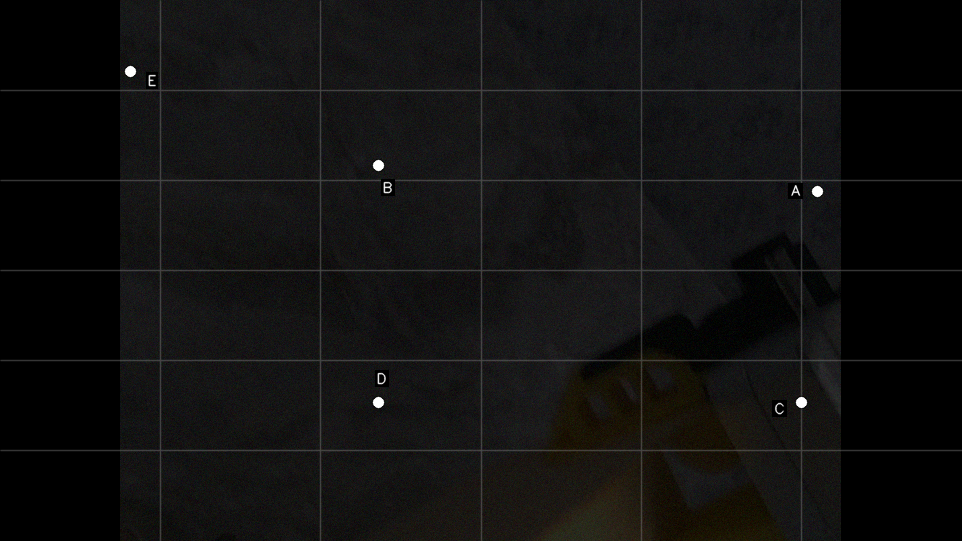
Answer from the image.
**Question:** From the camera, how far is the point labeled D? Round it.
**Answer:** About 32 cm

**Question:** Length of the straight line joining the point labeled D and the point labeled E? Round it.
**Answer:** About 19 cm

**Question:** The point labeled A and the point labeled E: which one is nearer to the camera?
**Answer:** The point labeled E

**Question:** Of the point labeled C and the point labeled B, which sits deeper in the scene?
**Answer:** The point labeled B

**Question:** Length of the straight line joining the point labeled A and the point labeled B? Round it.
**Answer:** About 44 cm

